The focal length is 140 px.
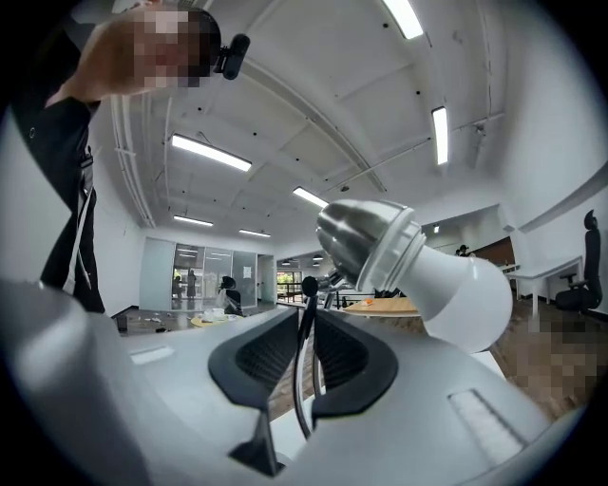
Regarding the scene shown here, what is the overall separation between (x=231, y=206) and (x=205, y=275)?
107.99 inches

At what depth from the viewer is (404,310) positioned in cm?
120.2

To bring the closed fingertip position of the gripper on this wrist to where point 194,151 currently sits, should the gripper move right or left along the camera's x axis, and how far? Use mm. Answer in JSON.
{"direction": "left", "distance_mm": 1567}

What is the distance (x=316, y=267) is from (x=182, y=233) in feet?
16.986

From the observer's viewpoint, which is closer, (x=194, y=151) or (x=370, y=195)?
(x=194, y=151)

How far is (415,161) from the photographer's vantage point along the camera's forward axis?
2.518 meters

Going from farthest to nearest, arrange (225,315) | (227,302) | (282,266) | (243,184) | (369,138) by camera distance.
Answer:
(282,266) → (243,184) → (369,138) → (227,302) → (225,315)

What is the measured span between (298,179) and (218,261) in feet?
14.005

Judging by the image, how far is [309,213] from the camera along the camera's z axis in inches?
205.13

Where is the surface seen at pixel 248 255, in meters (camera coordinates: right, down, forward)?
(-2.520, 0.749, 5.775)

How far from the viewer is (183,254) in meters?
4.263

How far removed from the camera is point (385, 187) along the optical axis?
11.538ft

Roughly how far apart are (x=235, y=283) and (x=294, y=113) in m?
2.758

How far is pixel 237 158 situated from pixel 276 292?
4902 millimetres

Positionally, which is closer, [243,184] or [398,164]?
[398,164]

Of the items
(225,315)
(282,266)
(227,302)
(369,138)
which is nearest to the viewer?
(225,315)

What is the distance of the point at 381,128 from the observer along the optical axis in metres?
1.927

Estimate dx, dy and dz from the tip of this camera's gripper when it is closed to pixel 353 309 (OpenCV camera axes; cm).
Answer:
(56.2, 81.6, 147.4)

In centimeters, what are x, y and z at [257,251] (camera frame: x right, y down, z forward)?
(-216.2, 55.9, 597.9)

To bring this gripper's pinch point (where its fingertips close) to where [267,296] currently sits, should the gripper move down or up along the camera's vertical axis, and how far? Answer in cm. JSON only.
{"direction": "down", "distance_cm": 233.3}

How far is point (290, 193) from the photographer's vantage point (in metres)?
4.128

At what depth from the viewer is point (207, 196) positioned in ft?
13.068

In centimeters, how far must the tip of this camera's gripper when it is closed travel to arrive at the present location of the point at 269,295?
599.2

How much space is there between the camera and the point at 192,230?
454.1 centimetres

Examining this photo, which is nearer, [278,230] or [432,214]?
[432,214]

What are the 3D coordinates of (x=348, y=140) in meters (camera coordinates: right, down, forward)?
(0.709, -1.735, 2.188)

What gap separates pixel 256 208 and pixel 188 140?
145.18 inches
